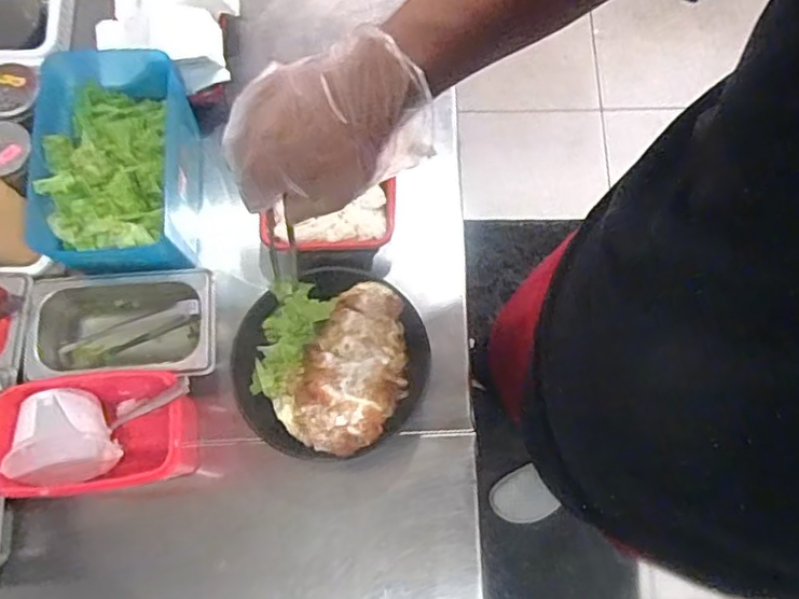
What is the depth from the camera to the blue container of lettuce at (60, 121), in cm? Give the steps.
Edges: (113, 50), (113, 273)
Real span across the view ≈ 23.1 cm
Span in pixels = 273 − 50 = 223 px
Focal length ≈ 640 px
Depth = focal length × real span / span in pixels = 640 × 23.1 / 223 = 66.3 cm
